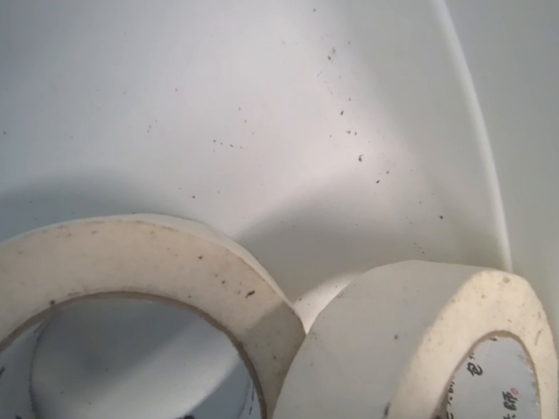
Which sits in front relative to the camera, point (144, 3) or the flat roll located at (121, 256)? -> The flat roll located at (121, 256)
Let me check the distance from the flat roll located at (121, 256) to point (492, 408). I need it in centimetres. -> 14.8 centimetres
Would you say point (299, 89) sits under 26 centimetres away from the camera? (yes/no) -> Yes
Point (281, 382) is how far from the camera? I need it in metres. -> 0.103 metres
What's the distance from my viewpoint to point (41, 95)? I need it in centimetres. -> 11.7 centimetres
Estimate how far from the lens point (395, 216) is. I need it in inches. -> 5.5 inches
